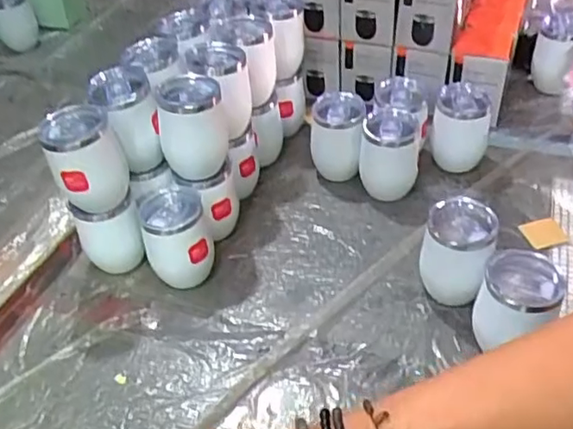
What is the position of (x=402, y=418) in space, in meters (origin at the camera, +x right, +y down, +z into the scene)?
(0.081, 0.142, 0.418)

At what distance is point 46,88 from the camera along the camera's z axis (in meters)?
1.292

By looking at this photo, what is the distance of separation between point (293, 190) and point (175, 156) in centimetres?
23.3

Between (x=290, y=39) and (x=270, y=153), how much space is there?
18.6cm

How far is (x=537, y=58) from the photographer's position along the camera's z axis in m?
1.053

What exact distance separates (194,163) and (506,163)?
1.640 ft

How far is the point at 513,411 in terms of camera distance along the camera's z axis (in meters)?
0.395

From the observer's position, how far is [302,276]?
81.2cm

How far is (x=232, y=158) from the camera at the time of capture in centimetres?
87.0

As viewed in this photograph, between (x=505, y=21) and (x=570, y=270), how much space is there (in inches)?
20.65

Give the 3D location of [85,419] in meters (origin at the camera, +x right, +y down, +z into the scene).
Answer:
(-0.227, 0.231, 0.677)

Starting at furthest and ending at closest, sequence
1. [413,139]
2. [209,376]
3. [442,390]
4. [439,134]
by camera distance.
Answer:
[439,134] → [413,139] → [209,376] → [442,390]

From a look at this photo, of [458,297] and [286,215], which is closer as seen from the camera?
[458,297]

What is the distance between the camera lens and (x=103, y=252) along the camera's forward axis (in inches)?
32.05

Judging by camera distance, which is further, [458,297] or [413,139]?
[413,139]

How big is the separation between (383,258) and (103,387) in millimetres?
394

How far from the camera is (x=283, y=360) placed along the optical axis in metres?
0.710

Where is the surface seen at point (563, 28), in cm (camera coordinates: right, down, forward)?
(47.6, -32.0, 103.6)

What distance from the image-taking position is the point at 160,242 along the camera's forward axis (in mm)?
752

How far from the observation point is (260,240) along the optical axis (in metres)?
0.871

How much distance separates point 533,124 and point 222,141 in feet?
1.787

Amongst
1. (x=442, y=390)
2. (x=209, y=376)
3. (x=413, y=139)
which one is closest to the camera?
(x=442, y=390)

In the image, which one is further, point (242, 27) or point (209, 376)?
point (242, 27)
